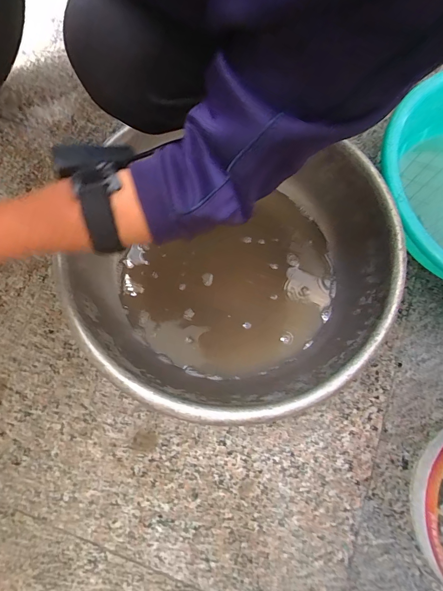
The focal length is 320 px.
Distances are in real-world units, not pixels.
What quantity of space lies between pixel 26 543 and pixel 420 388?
0.534 metres

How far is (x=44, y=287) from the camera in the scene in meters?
0.460

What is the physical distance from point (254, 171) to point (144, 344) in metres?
0.267

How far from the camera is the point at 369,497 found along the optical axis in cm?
40.1

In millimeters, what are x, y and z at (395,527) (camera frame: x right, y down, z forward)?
(212, 282, 391)

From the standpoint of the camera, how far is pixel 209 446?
0.412 m

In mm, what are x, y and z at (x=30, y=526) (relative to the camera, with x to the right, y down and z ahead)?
(-230, 278, 386)

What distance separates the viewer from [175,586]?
1.221 feet

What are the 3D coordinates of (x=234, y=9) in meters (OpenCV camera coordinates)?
(0.006, -0.135, 0.152)

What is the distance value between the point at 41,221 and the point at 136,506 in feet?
1.154

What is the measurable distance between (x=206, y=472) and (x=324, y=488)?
14.9cm

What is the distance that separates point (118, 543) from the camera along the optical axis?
38.3cm

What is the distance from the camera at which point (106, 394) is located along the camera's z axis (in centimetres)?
42.6

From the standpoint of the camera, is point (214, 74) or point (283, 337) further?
point (283, 337)

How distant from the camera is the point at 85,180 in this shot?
25.2cm

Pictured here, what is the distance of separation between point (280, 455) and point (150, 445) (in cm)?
16.7

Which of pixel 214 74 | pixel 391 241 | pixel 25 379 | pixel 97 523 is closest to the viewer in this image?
pixel 214 74

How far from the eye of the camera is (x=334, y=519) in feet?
1.291

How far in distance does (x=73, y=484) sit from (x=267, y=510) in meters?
0.242

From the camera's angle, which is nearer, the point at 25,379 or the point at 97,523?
the point at 97,523

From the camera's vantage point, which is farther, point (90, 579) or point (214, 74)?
point (90, 579)

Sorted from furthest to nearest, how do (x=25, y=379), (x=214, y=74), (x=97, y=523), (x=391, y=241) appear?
(x=25, y=379)
(x=97, y=523)
(x=391, y=241)
(x=214, y=74)

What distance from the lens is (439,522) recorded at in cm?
34.0
